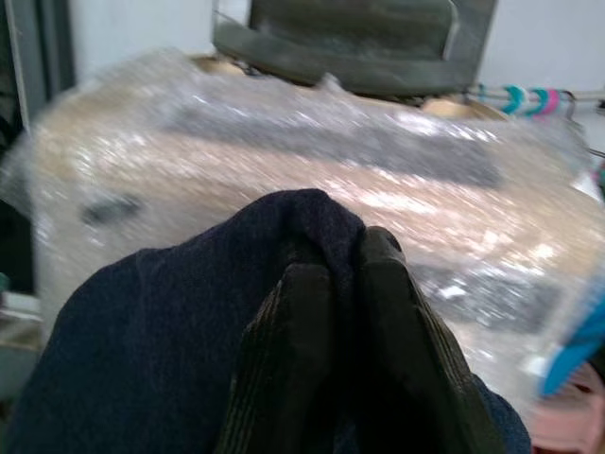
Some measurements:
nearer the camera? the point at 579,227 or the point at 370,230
The point at 370,230.
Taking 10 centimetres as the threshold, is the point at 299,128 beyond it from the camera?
Yes.
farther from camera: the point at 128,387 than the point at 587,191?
No.
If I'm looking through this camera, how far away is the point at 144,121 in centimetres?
Roughly 28.7 centimetres.
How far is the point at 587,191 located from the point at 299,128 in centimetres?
Roughly 21.2 centimetres.
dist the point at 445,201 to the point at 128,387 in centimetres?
Roughly 22.3 centimetres.
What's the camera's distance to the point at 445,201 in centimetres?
Roughly 26.1 centimetres.
